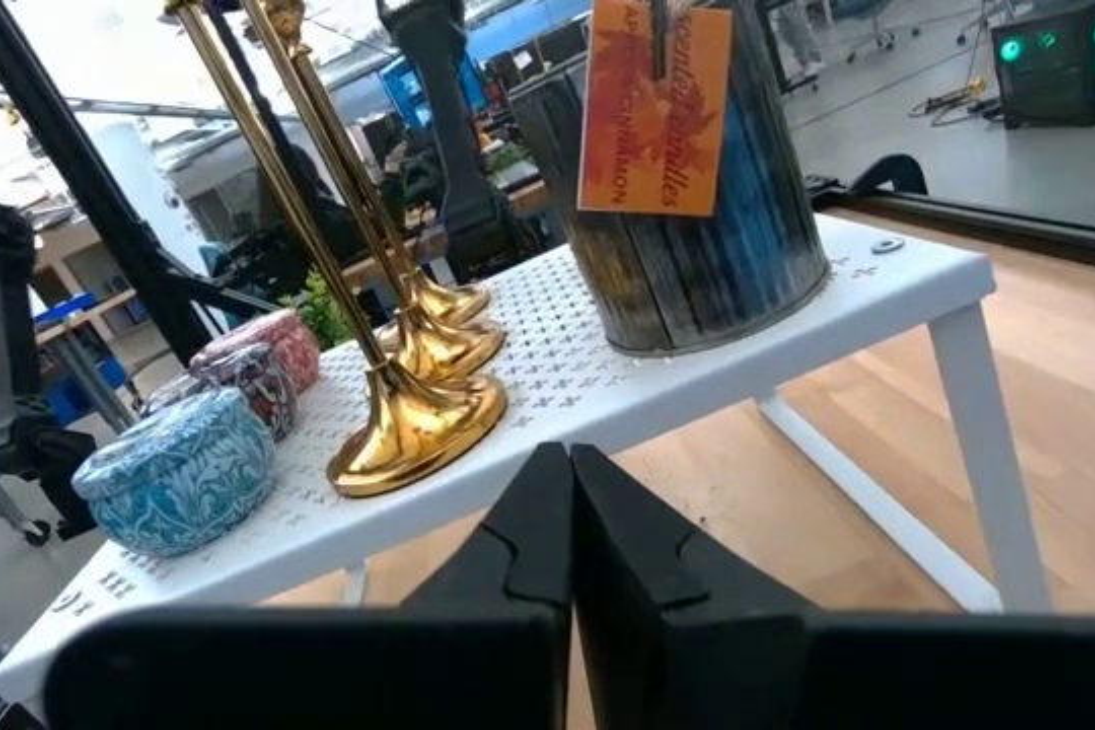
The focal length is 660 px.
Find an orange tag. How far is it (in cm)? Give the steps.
Position in the image: (660, 102)
Opposite edges: (584, 102), (725, 112)
Span in the image = sqrt((725 - 584)^2 + (112 - 102)^2) = 141 px
True span: about 3.5 cm
Distance from the camera = focal length * true span / span in the image = 660 * 3.5 / 141 = 16.4 cm
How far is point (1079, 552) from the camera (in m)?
0.257
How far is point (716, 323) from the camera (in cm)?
19.2
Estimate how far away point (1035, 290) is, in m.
0.426
